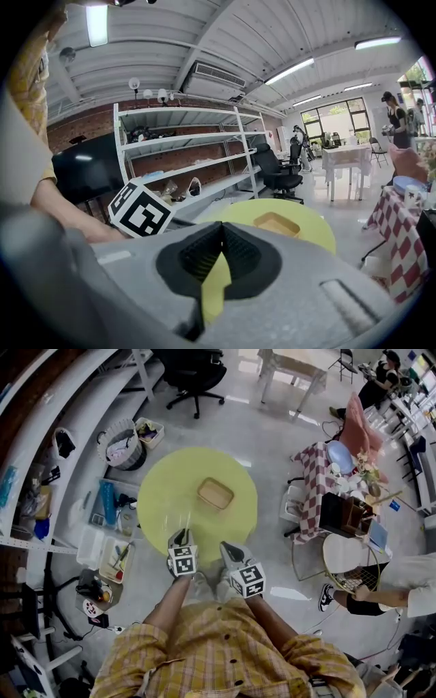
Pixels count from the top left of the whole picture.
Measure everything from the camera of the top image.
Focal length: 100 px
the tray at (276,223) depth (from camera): 38 cm.
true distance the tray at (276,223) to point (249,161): 176 cm.
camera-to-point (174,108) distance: 121 cm.
